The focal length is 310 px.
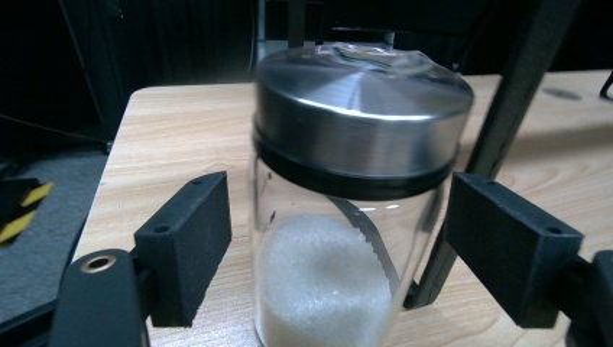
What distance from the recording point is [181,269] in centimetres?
6.8

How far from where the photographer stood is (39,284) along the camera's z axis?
77.1 cm

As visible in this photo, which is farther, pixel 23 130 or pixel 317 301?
pixel 23 130

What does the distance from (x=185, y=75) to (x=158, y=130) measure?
1.744m

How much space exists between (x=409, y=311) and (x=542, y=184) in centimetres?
17.6

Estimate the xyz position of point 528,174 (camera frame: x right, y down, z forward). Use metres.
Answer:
(0.189, 0.000, 0.266)

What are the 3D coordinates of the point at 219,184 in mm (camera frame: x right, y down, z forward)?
(-25, 3, 89)

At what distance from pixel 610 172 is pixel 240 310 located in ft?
1.106

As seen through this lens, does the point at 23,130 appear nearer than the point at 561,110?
No

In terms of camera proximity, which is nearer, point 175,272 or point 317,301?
point 175,272

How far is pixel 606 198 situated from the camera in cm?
24.1

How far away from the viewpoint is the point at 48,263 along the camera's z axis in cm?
81.9

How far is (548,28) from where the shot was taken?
87mm

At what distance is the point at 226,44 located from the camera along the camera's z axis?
181.4 centimetres

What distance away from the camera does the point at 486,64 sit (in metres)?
1.368

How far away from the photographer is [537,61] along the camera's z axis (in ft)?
0.300

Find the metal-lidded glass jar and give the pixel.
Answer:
[347,217]

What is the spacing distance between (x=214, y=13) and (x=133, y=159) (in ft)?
5.784
